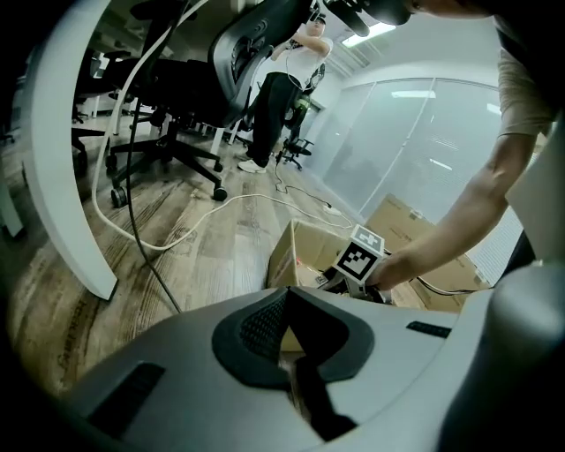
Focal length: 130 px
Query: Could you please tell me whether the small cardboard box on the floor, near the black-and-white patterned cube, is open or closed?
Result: The small cardboard box is open at the top.
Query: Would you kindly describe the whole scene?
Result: This is an office-like room with a wood-look floor, black wheeled chairs and cables running across the floor. On the right, someone reaches down beside cardboard boxes, near a cube with a black-and-white pattern, while another person in dark trousers stands further back. Large glass or glossy panels line the wall on the right, and part of a grey and black device fills the bottom of the view.
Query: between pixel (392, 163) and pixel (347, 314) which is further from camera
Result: Pixel (392, 163)
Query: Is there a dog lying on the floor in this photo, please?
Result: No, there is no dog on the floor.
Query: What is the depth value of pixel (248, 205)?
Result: 0.633 meters
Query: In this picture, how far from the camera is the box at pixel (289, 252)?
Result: 0.275 meters
